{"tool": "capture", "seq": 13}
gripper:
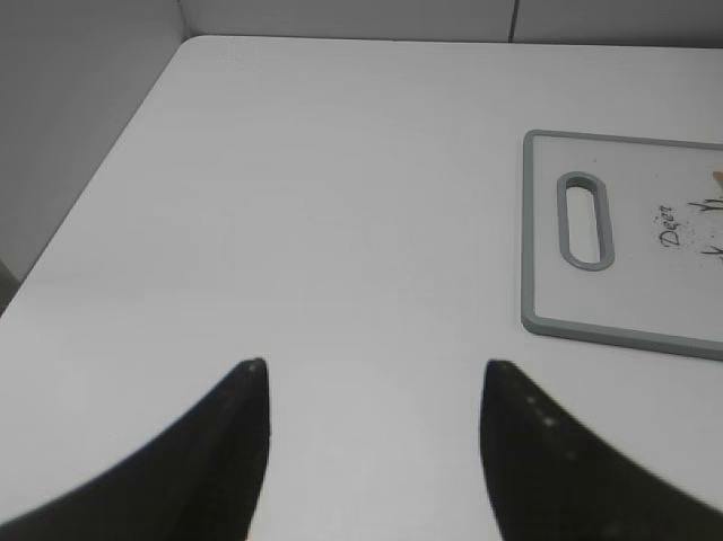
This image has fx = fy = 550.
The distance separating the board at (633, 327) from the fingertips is 32 cm.
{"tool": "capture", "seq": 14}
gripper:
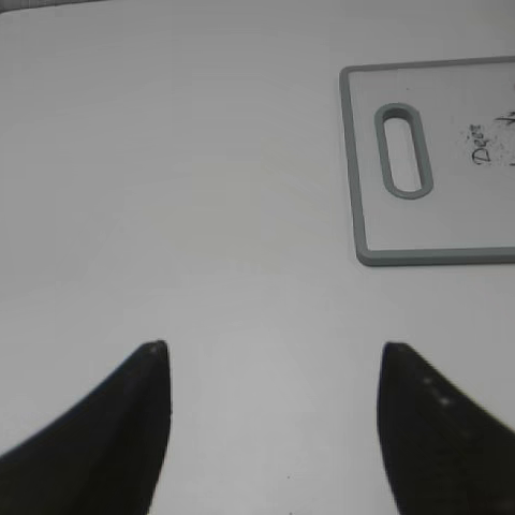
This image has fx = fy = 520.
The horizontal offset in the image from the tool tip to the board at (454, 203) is 15 cm to the right.
